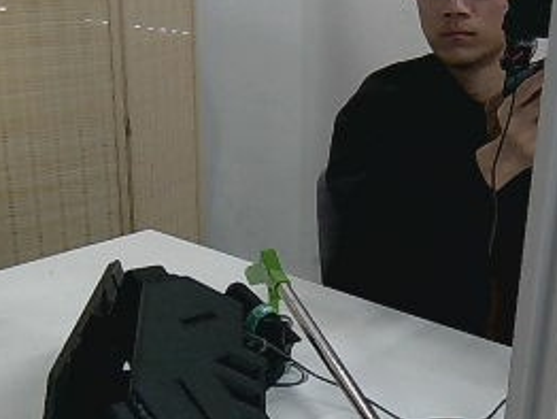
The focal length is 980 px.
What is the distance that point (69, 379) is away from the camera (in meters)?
0.931

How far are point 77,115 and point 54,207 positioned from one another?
22.2 cm

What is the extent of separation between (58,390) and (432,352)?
58.0cm

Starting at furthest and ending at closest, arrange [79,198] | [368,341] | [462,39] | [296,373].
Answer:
[79,198]
[462,39]
[368,341]
[296,373]

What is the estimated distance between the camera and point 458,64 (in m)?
1.518

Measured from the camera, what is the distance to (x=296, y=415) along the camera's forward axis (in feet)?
3.767

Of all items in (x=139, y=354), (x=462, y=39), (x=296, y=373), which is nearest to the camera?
(x=139, y=354)

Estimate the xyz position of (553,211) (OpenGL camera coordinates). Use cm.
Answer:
(12.5, -0.1, -44.2)

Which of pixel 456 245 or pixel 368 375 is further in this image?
pixel 456 245

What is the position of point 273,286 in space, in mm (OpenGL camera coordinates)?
(-7, -103, -1316)

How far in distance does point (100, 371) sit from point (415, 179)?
2.359ft

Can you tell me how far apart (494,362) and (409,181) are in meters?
0.358

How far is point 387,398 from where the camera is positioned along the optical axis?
1190mm

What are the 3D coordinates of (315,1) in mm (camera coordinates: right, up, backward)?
(113, 615, -3004)

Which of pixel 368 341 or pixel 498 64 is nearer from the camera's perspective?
pixel 368 341

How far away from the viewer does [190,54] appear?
8.785ft

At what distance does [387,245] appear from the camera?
1562 mm

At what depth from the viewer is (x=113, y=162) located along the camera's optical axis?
2.477 metres

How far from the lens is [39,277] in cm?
156.4

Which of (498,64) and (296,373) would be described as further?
(498,64)

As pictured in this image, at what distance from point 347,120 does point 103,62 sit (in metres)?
0.993

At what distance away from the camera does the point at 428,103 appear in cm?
154.4

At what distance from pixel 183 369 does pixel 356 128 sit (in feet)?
2.350
